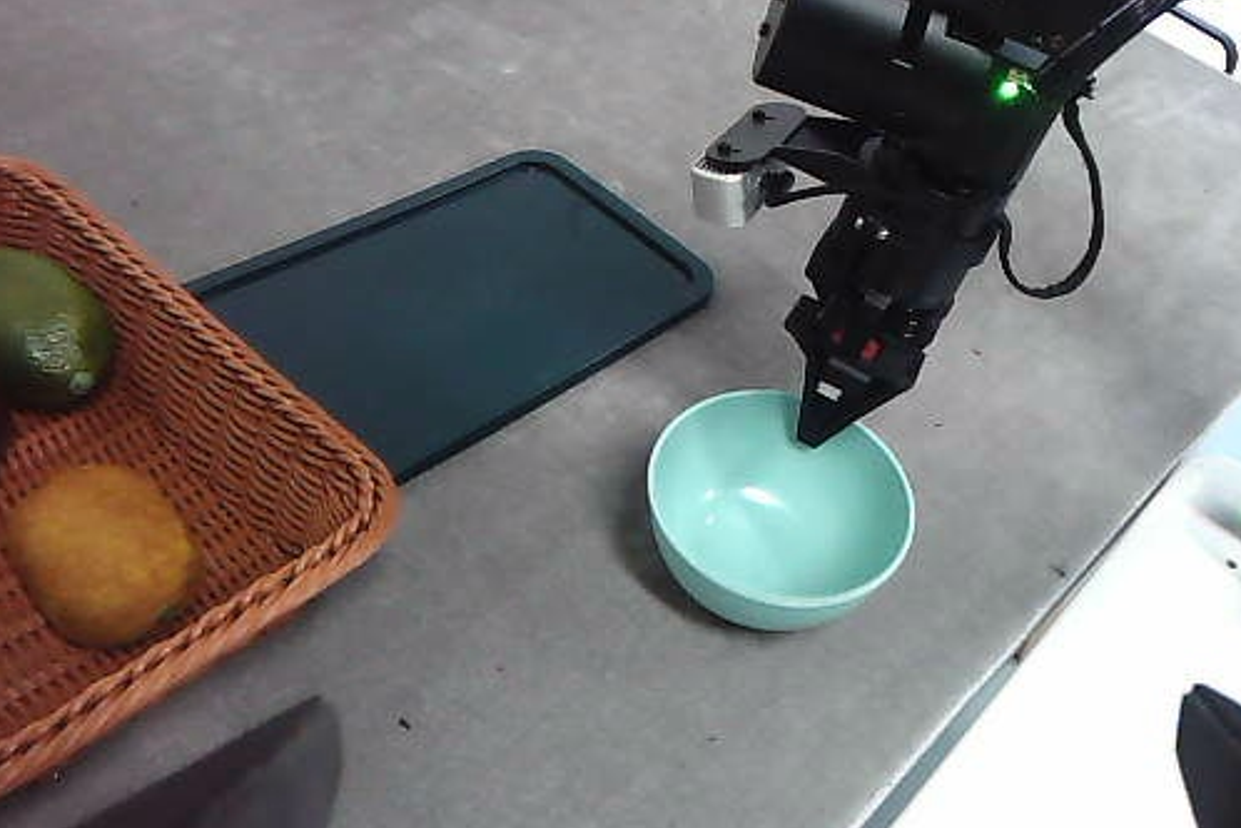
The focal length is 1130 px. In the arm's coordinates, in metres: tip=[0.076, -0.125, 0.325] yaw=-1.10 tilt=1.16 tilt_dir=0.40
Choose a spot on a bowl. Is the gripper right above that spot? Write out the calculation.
Bowl: at (781, 534)
Spot straight below the gripper: below the image
Gap right in the image ≈ 0.056 m
Gap up in the image ≈ 0.291 m
Image right, in the arm's axes = (cos(yaw), sin(yaw)) = (cos(-1.10), sin(-1.10)) = (0.454, -0.891)
Image up, in the arm's axes = (-sin(yaw), cos(yaw)) = (0.891, 0.454)
Move = gap right * image right + gap up * image up = 0.056 * (0.454, -0.891) + 0.291 * (0.891, 0.454) = (0.285, 0.082) m
Goal = tip + move = (0.076, -0.125) + (0.285, 0.082) = (0.361, -0.043) m
Distance to move = sqrt(0.285^2 + 0.082^2) = 0.297 m
Lined up (within 0.02 m)? 0.297 >= 0.02, so no
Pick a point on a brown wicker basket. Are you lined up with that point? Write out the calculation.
Brown wicker basket: at (287, 505)
Spot straight below the gripper: below the image
Gap right in the image ≈ -0.157 m
Gap up in the image ≈ 0.253 m
Image right, in the arm's axes = (cos(yaw), sin(yaw)) = (cos(-1.10), sin(-1.10)) = (0.454, -0.891)
Image up, in the arm's axes = (-sin(yaw), cos(yaw)) = (0.891, 0.454)
Move = gap right * image right + gap up * image up = -0.157 * (0.454, -0.891) + 0.253 * (0.891, 0.454) = (0.154, 0.255) m
Goal = tip + move = (0.076, -0.125) + (0.154, 0.255) = (0.230, 0.130) m
Distance to move = sqrt(0.154^2 + 0.255^2) = 0.298 m
Lined up (within 0.02 m)? 0.298 >= 0.02, so no
